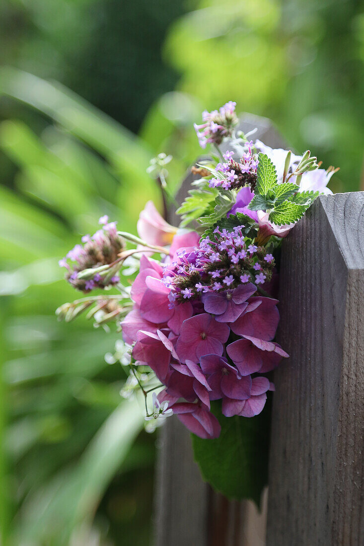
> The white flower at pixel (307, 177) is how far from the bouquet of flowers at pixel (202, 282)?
Around 3.3 inches
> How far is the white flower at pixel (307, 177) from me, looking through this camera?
Around 12.7 inches
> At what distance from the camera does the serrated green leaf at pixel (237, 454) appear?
Around 13.9 inches
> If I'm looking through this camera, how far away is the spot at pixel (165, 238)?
Around 14.5 inches
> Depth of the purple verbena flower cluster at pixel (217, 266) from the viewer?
Around 11.3 inches
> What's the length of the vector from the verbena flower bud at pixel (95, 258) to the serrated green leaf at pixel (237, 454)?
Around 5.7 inches
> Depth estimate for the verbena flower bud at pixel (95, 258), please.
Around 13.7 inches
